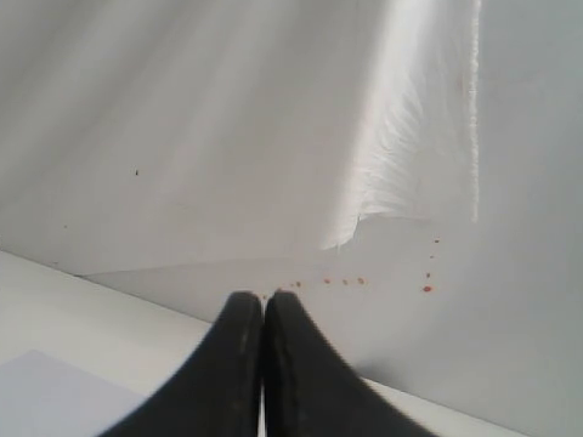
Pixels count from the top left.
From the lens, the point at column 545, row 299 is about 698 mm away.
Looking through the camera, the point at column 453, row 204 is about 706 mm away.
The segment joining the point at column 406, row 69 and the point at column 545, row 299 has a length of 301 mm.
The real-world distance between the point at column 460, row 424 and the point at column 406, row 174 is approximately 303 mm.
